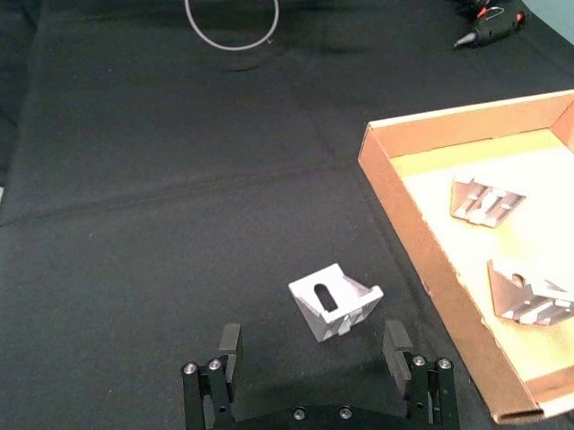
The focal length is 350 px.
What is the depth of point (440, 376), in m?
0.129
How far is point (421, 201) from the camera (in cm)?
27.1
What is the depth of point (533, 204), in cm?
27.6
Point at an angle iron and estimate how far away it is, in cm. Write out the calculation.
Pixel: (334, 300)
Edges: (303, 314), (364, 284)
Size in pixels = sqrt((364 - 303)^2 + (314 - 284)^2) = 68 px
True size ≈ 3.9 cm
Depth = focal length * true size / size in pixels = 350 * 3.9 / 68 = 20.1 cm
